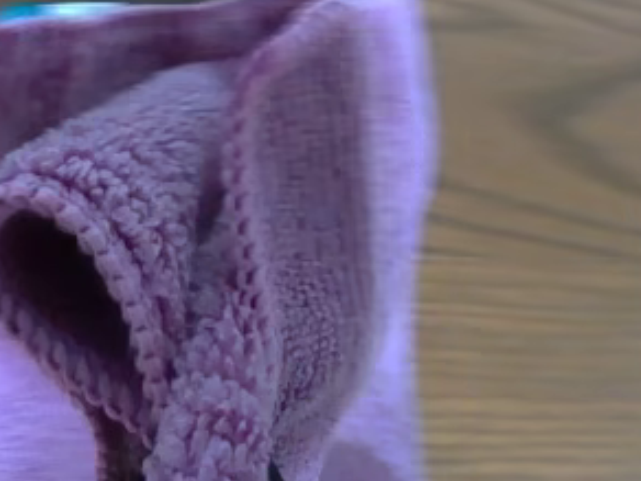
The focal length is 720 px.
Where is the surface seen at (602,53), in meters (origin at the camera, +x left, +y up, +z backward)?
(-0.118, 0.080, -0.325)

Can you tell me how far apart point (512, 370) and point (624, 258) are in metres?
0.072

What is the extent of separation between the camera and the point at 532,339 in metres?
0.299

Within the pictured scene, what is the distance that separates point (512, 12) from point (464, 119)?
0.053 m

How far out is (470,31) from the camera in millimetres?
298

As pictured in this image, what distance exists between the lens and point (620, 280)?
320mm

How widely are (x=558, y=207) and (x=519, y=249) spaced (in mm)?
26

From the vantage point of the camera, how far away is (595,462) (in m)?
0.307

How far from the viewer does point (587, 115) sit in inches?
12.54

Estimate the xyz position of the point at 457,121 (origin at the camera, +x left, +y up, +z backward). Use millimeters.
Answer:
(-52, 47, -292)

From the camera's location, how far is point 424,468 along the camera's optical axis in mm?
275

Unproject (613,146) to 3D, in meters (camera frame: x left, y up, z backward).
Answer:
(-0.121, 0.040, -0.323)

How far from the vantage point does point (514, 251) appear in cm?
29.9

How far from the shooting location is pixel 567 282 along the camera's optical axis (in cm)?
30.8

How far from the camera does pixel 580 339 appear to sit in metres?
0.309
